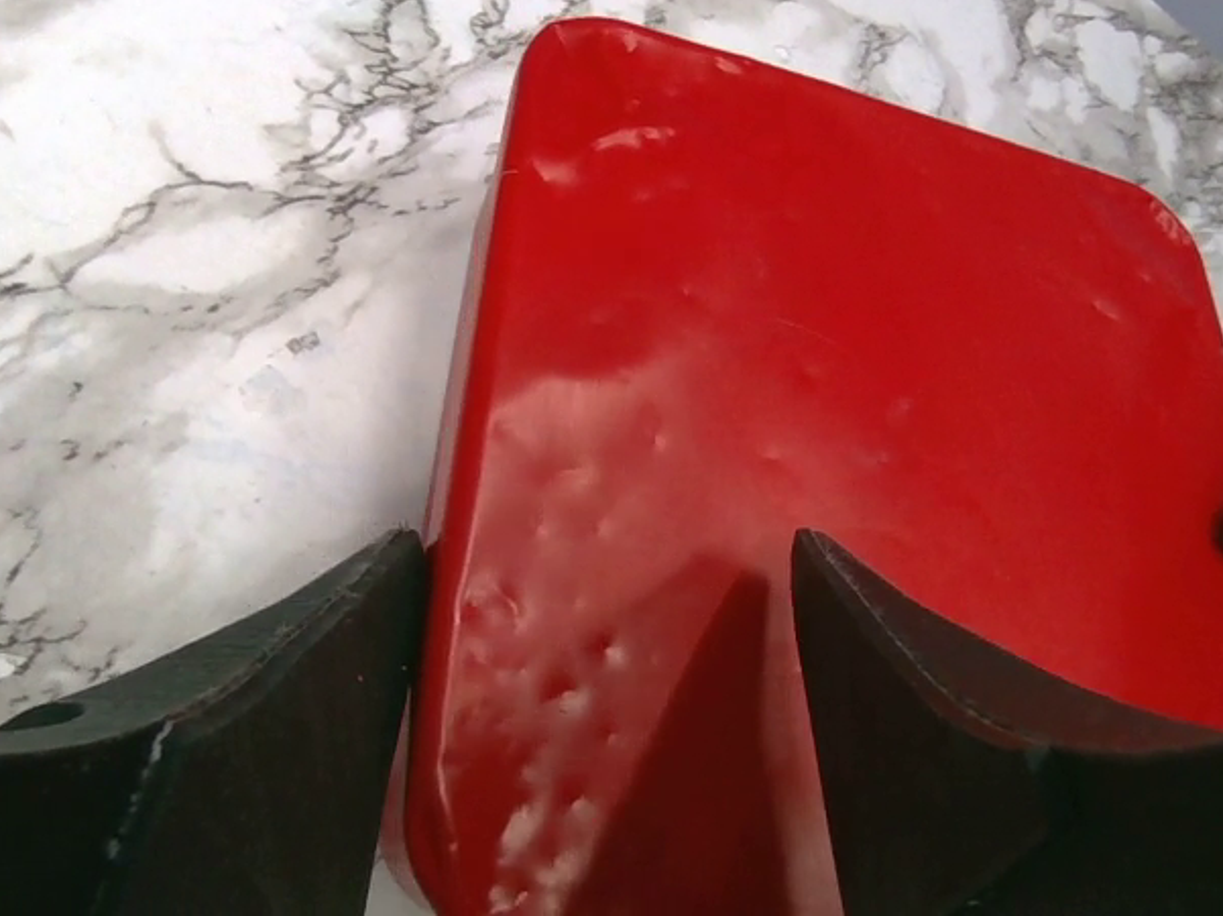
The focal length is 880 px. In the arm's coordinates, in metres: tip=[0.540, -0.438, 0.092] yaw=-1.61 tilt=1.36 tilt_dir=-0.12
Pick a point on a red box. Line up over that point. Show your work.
Red box: at (839, 308)
Where the gripper would land: (606, 549)
Gap right in the image ≈ 0.045 m
Gap up in the image ≈ 0.053 m
Image right, in the arm's axes = (cos(yaw), sin(yaw)) = (cos(-1.61), sin(-1.61)) = (-0.039, -0.999)
Image up, in the arm's axes = (-sin(yaw), cos(yaw)) = (0.999, -0.039)
Move = gap right × image right + gap up × image up = 0.045 × (-0.039, -0.999) + 0.053 × (0.999, -0.039) = (0.051, -0.047) m
New position = tip + move = (0.540, -0.438) + (0.051, -0.047) = (0.591, -0.485) m
Distance to move = √(0.051² + (-0.047)²) = 0.069 m
Lined up already (within 0.02 m)? 0.069 ≥ 0.02, so no
